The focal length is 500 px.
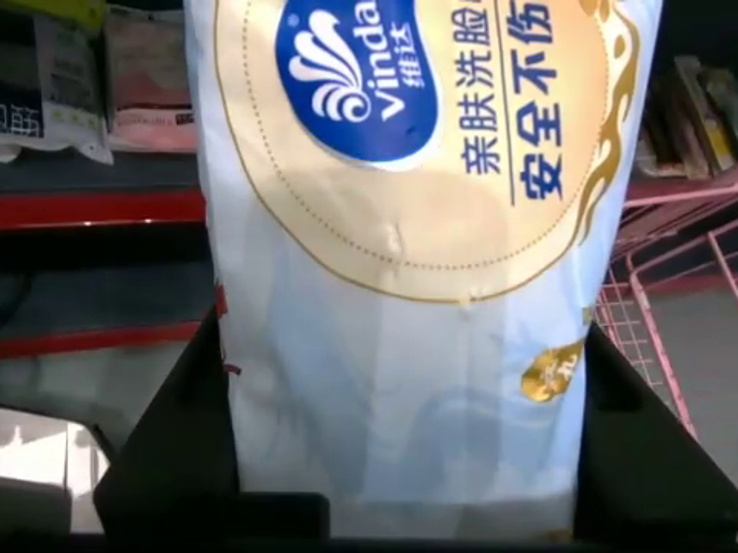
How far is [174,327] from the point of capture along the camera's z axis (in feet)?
3.00

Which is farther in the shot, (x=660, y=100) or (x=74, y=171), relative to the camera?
(x=660, y=100)

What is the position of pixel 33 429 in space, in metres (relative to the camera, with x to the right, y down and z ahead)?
(-0.476, 0.217, 0.686)

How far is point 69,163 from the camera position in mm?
559

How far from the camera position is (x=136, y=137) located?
572mm

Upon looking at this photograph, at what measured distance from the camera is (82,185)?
0.56m

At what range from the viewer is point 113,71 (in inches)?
23.22

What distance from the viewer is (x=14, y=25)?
54.2 centimetres

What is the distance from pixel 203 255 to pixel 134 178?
0.38 meters

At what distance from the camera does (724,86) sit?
0.93 meters

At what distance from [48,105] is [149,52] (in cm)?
14.0

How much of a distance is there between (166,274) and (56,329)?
208 millimetres

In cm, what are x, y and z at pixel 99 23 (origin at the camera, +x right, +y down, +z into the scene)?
(-34.0, -31.8, 61.4)

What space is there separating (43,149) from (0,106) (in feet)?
0.19

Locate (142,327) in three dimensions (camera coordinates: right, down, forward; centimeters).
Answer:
(-41.3, 9.5, 89.4)

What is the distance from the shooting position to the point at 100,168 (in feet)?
1.87

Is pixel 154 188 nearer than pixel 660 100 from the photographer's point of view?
Yes

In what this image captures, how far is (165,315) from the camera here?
91.0 cm

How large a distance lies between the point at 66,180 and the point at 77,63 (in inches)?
5.71

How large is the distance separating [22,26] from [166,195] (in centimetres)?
24.3
